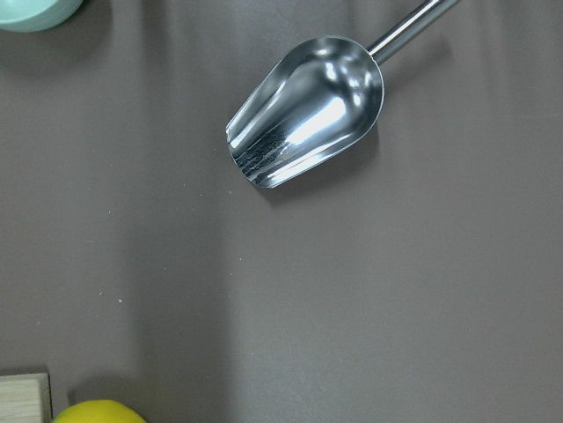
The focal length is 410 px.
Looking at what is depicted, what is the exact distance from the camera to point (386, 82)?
382mm

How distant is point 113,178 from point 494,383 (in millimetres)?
397

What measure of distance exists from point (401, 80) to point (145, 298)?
31.3 cm

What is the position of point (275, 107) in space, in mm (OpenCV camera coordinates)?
(-6, -90, 356)

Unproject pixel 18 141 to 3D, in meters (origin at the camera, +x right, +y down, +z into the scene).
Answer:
(-0.252, -0.066, 0.388)

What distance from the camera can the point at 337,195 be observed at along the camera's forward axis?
377mm

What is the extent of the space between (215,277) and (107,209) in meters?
0.120

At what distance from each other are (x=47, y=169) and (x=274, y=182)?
21.7 cm

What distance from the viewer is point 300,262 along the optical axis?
37.5cm

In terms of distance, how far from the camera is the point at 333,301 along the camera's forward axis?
1.222 feet

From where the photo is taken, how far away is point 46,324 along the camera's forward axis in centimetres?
37.8

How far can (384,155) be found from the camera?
37.8 cm

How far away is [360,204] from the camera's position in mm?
377

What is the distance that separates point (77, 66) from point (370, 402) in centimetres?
41.7

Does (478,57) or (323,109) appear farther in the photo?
(478,57)

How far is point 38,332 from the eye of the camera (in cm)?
37.8

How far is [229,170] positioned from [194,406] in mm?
218

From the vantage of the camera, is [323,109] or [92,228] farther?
[92,228]

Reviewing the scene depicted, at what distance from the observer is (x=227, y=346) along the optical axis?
0.373m

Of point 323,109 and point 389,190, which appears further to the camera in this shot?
point 389,190

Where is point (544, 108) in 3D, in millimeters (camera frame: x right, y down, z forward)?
(244, -94, 376)
